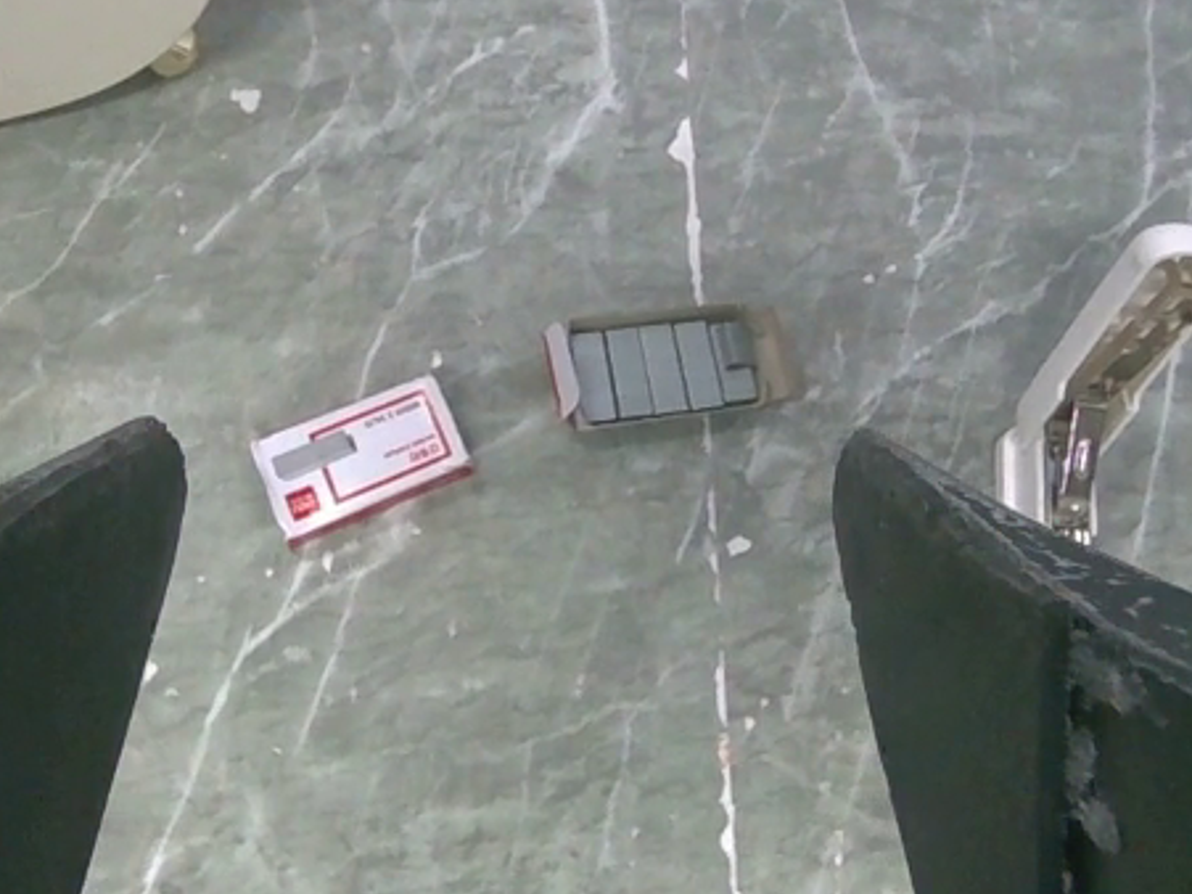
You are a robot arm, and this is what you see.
How long would the box @ [368, 453] be if I held it up to a ruler? (Unit: centimetres)
Answer: It's about 6.7 cm long.
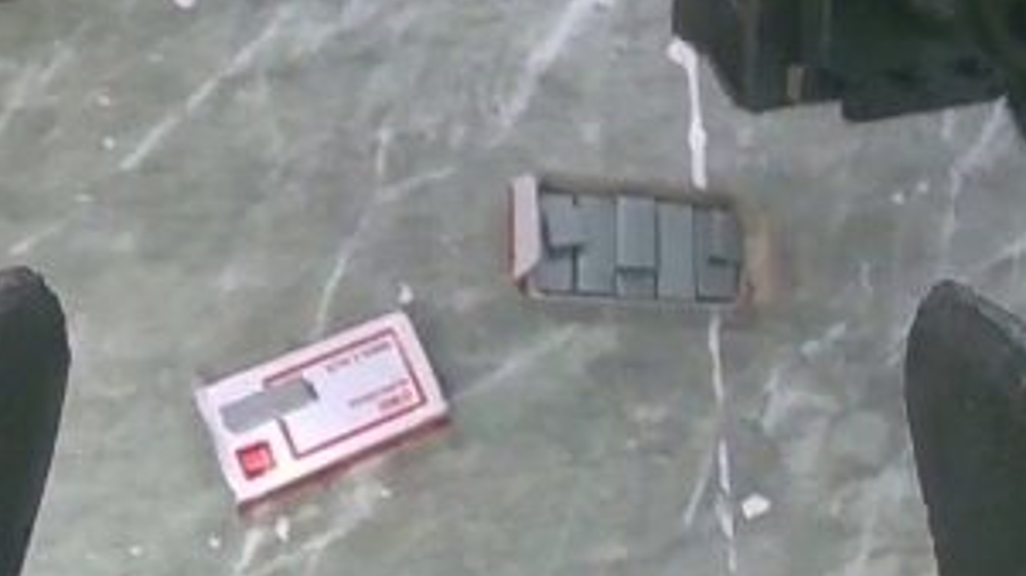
How long would the small red-and-white box @ [339, 397] be if I held it up to a ruler? (Unit: centimetres)
Answer: It's about 6.7 cm long.
